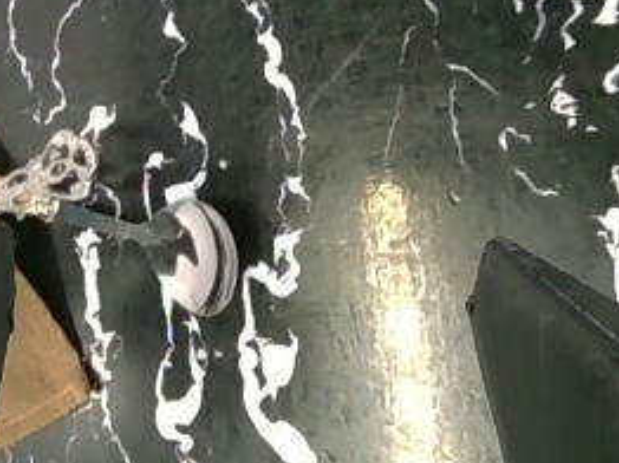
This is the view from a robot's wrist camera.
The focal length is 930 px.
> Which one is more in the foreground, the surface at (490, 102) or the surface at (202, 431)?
The surface at (490, 102)
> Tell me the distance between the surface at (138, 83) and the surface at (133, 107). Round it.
Approx. 1 centimeter
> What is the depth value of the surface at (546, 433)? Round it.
Approx. 12 centimeters
